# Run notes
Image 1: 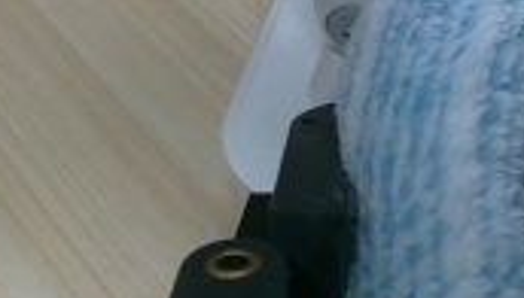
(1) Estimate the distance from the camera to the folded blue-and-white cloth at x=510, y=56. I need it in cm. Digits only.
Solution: 7.7
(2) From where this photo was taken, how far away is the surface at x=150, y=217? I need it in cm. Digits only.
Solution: 14.5
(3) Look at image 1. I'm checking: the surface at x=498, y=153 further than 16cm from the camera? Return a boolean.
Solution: False
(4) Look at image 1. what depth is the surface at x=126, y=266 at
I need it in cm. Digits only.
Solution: 14.0
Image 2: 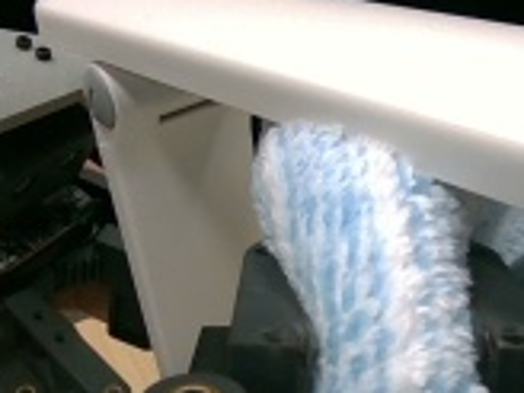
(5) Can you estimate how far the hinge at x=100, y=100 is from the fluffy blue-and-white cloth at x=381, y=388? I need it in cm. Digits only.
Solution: 9.7
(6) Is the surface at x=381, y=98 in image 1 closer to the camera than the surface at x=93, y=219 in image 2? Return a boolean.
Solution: True
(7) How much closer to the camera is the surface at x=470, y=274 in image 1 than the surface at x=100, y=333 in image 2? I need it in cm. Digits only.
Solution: 48.0
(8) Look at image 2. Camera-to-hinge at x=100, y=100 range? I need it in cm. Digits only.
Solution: 14.8
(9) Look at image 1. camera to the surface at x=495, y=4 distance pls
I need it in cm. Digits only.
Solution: 7.8
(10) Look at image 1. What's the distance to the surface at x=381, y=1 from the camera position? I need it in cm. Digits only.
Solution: 8.5
